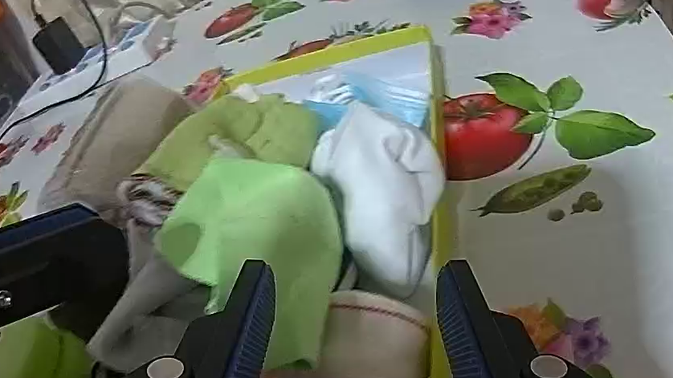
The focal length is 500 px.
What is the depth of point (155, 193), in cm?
17.7
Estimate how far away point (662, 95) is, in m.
0.22
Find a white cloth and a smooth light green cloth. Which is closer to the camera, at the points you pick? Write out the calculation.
White cloth: at (383, 167), depth ~ 18.5 cm
Smooth light green cloth: at (244, 211), depth ~ 16.5 cm
Comparison: 16.5 < 18.5
Answer: smooth light green cloth
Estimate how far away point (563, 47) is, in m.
0.29
